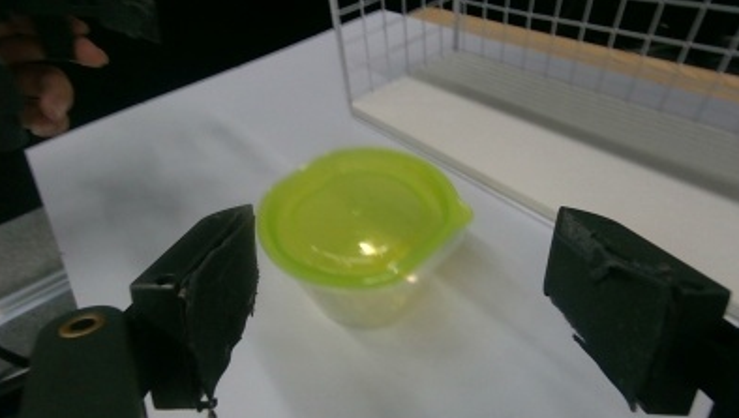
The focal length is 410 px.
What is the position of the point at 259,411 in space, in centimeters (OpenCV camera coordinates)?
(-5.5, 10.2, 20.3)

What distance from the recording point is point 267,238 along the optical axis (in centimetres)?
20.6

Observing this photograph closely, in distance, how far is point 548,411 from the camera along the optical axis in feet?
0.623

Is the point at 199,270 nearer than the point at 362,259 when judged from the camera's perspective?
Yes

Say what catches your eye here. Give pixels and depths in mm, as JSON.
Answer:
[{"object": "tub", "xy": [362, 229], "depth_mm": 213}]

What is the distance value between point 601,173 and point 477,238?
0.335 ft

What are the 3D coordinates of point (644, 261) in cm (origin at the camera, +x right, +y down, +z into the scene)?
(4.8, 0.9, 7.1)

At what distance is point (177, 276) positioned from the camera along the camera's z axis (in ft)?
0.212

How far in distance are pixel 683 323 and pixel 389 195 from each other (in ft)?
0.564

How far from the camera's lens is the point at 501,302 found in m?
0.236

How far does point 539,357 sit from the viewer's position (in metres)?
0.210

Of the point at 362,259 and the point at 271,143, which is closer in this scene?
the point at 362,259

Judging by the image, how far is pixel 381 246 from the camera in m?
0.202

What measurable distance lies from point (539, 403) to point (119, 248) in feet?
0.973

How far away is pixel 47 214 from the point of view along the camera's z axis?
1.115 ft

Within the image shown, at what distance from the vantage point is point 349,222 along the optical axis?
0.219m

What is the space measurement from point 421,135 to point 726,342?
29.4cm

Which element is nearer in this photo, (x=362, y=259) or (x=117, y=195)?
(x=362, y=259)
